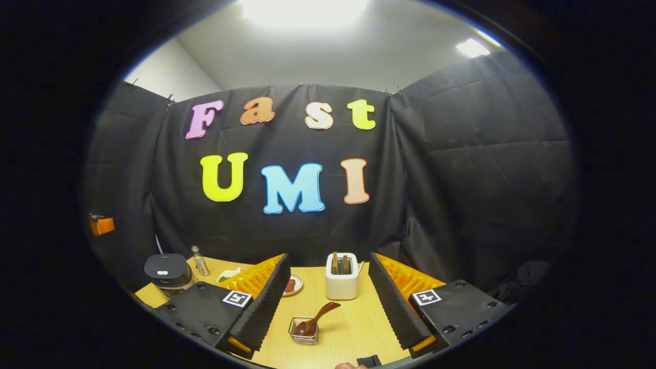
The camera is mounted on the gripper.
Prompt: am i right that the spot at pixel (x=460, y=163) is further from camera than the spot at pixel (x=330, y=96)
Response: no

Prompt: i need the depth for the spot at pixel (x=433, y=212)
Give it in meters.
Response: Somewhere near 0.839m.

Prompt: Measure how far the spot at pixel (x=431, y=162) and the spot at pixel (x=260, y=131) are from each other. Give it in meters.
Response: Close to 1.065m.

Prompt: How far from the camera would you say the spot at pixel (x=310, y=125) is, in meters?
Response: Estimated at 0.991m.

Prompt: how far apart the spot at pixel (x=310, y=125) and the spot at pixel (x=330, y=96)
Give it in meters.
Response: Straight line: 0.340m.

